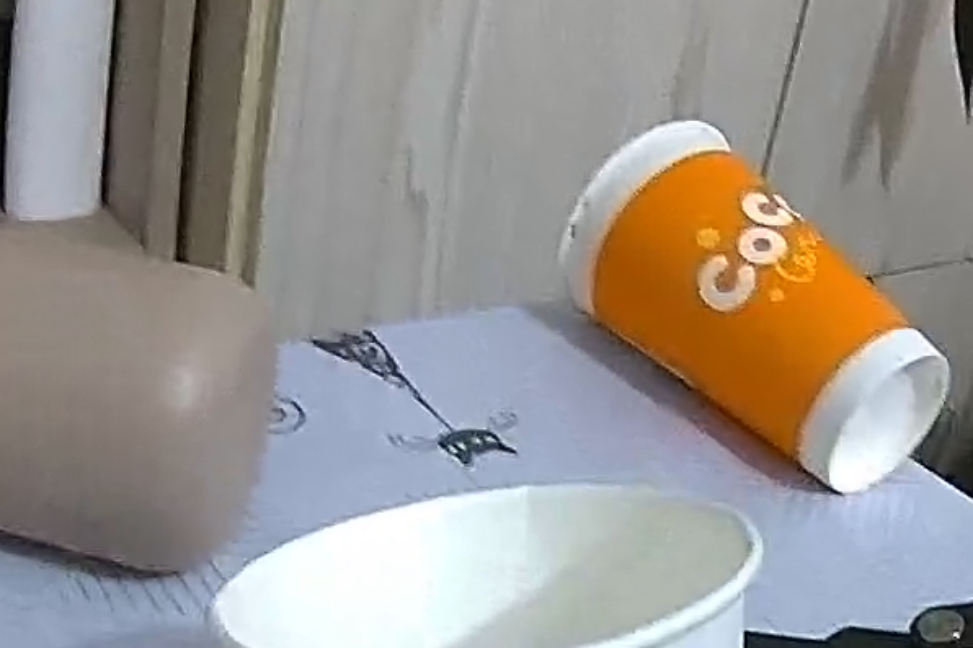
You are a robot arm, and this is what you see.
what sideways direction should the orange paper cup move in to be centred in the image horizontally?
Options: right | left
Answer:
left
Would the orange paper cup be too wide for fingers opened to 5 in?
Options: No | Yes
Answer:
No
